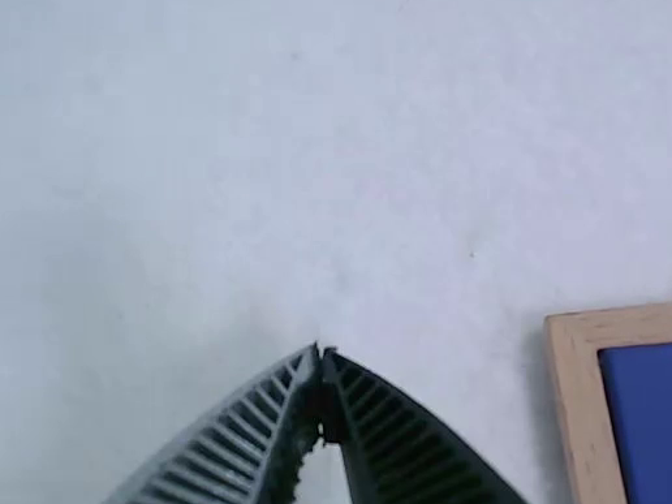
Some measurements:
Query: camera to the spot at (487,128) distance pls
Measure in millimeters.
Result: 171 millimeters
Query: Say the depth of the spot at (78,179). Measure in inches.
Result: 7.8 inches
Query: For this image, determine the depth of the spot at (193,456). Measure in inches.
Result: 3.7 inches
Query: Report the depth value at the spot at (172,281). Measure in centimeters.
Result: 17.8 centimeters
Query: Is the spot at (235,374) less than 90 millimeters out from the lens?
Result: no
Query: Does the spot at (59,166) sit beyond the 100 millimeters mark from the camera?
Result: yes
